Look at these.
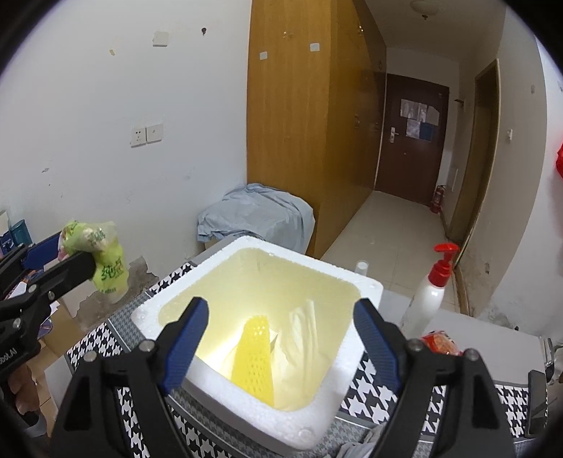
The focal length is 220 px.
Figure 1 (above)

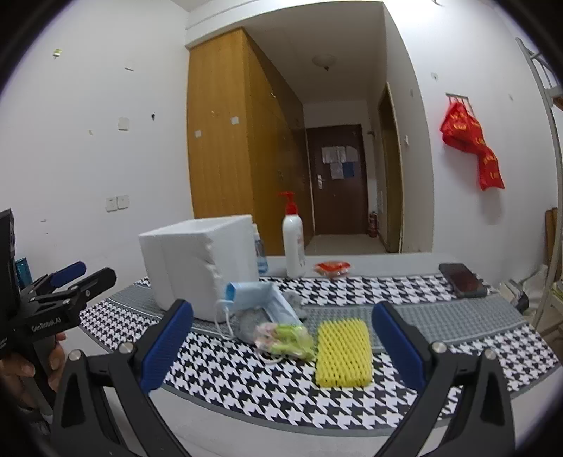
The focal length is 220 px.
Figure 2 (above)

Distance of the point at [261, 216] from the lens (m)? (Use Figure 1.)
The point at [261, 216] is at a depth of 1.23 metres.
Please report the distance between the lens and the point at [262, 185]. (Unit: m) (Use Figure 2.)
The point at [262, 185] sits 1.75 metres from the camera.
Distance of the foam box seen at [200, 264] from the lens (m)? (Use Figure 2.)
From where the picture was taken, the foam box seen at [200, 264] is about 0.32 metres away.
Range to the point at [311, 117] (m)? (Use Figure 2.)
The point at [311, 117] lies at roughly 3.58 metres from the camera.
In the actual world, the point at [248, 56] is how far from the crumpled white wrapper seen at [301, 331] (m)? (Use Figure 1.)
The straight-line distance between the point at [248, 56] and the crumpled white wrapper seen at [301, 331] is 1.64 metres.
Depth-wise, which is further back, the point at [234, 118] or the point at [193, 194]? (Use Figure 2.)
Between the point at [234, 118] and the point at [193, 194], the greater distance from the camera belongs to the point at [193, 194].
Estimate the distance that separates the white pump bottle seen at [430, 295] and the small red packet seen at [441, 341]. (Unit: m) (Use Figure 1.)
The real-world distance between the white pump bottle seen at [430, 295] and the small red packet seen at [441, 341] is approximately 0.15 metres.
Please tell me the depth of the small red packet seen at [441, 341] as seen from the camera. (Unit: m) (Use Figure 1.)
The range from the camera to the small red packet seen at [441, 341] is 0.26 metres.
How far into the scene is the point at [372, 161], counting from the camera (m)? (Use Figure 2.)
The point at [372, 161] is at a depth of 3.45 metres.
